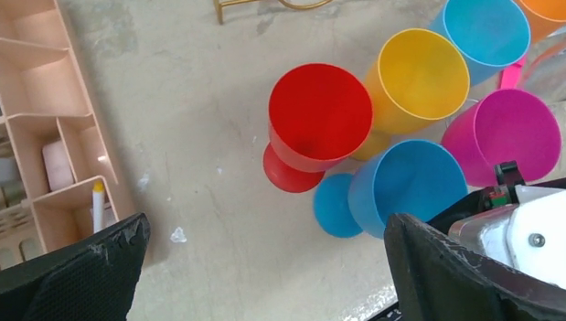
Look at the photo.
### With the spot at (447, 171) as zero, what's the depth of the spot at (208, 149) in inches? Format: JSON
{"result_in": 5.7}

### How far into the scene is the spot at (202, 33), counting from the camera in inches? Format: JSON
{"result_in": 19.3}

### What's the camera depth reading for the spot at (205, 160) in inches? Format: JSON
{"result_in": 17.9}

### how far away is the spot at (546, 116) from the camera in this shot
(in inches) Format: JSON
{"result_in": 13.1}

